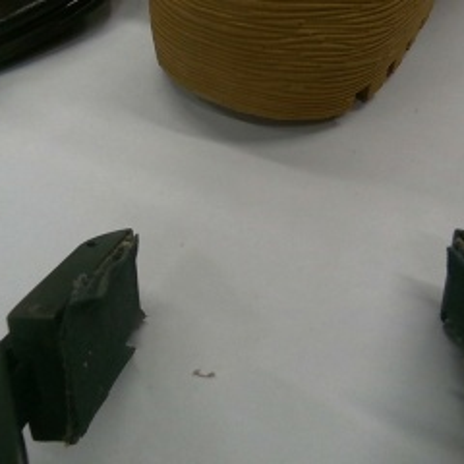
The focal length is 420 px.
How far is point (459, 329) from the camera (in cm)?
8.5
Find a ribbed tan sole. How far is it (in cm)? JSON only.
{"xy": [279, 58], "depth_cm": 11.8}
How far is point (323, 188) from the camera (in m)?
0.13
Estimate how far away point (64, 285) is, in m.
0.07
